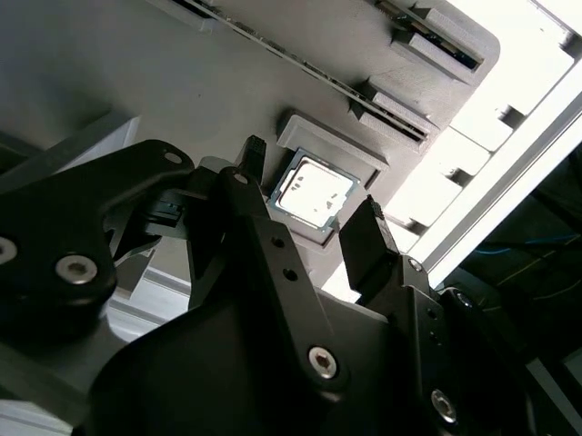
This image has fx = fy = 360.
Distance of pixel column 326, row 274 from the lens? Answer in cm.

23.6

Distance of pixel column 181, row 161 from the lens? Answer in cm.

10.7

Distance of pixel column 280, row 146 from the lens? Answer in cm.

19.0

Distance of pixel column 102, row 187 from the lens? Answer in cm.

8.2

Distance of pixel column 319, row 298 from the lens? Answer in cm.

8.8

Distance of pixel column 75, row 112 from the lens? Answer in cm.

18.2

